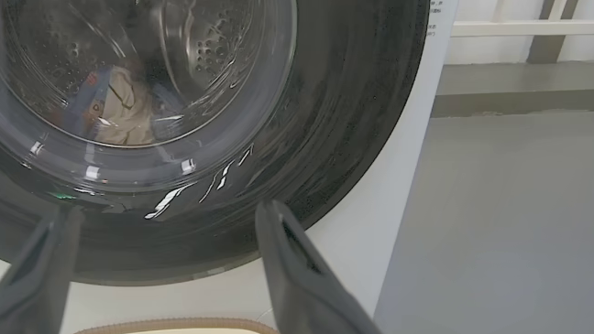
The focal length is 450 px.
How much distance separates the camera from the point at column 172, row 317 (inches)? I'd estimate 20.6 in.
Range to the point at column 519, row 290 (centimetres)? Depth: 79.7 cm.
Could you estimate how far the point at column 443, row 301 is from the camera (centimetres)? 76.1 cm from the camera.
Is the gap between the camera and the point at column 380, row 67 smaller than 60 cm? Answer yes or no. Yes.
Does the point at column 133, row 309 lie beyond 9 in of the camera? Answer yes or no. Yes.
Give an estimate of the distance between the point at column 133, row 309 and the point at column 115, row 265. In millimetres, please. Straight line: 126 mm.
